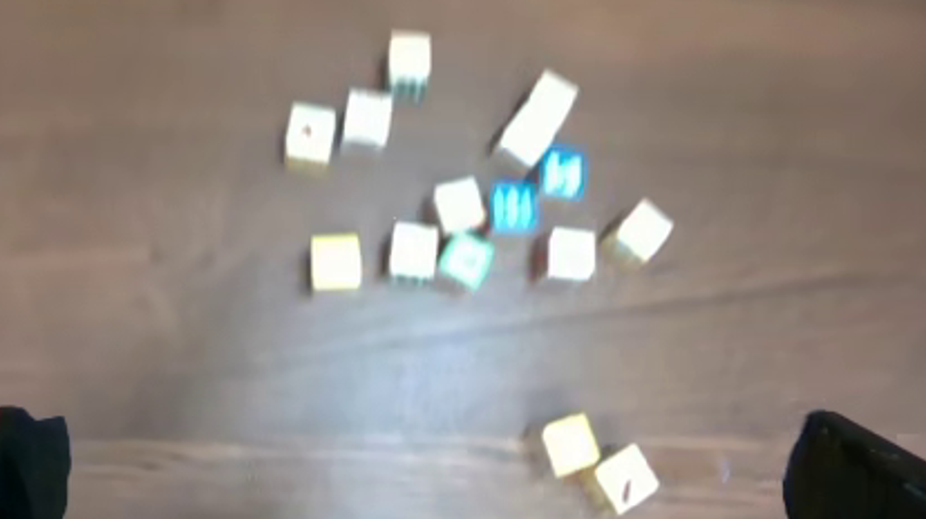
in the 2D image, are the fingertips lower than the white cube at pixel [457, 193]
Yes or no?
yes
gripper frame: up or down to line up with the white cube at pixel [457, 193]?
down
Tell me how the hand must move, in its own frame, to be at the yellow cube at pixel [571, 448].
right 4 in, down 11 in, forward 11 in
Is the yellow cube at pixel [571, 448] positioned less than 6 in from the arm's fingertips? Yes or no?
no
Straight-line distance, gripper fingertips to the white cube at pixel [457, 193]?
around 16 in
